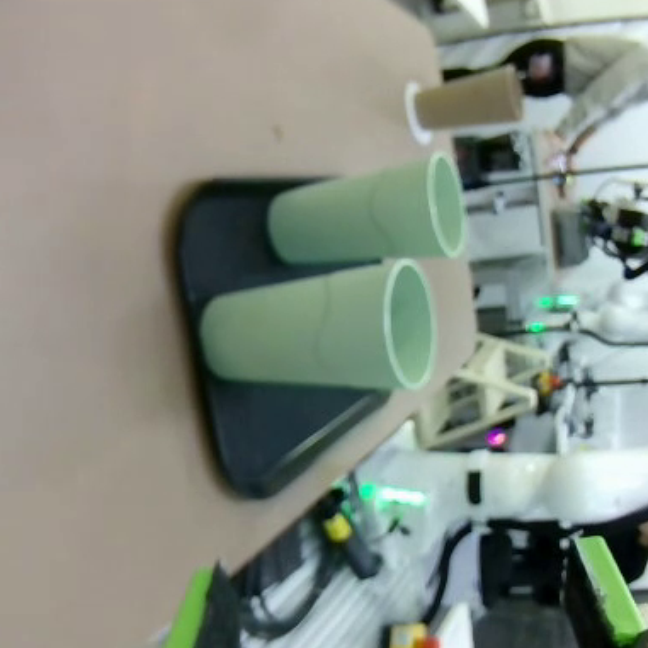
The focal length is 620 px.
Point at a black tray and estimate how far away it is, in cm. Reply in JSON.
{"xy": [249, 431], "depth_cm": 50.5}
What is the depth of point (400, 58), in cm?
87.6
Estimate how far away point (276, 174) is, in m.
0.563
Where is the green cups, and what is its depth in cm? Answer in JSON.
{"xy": [324, 330], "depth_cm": 40.1}
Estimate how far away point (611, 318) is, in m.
2.039
